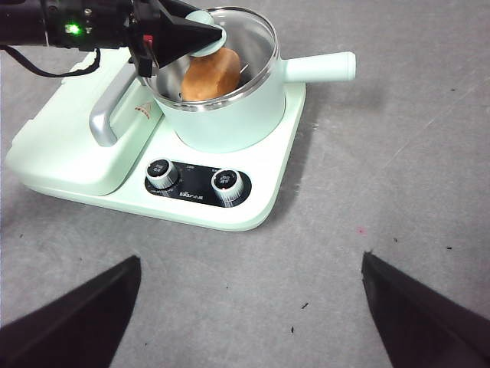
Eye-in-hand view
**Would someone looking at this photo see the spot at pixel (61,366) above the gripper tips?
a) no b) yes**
a

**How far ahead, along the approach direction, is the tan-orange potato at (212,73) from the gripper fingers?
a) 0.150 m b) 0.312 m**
b

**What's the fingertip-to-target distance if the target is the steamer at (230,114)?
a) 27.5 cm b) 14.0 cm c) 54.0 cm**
a

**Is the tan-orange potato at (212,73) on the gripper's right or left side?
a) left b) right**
a

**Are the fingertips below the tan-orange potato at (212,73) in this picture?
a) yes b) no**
a

